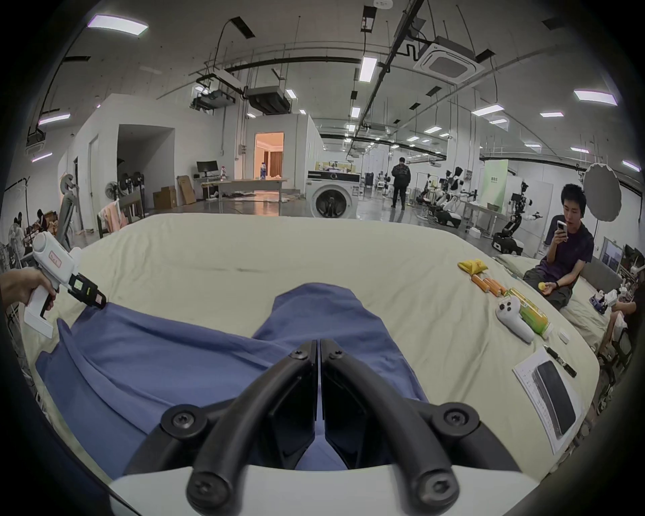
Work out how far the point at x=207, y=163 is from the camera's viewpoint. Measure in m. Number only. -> 4.781
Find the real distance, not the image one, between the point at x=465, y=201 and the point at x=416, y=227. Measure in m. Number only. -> 4.280
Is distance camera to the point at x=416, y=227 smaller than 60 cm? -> no
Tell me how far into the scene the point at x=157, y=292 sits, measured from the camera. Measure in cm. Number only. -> 31.4
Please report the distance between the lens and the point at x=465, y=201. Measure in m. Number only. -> 3.765
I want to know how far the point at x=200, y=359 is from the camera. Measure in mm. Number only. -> 205
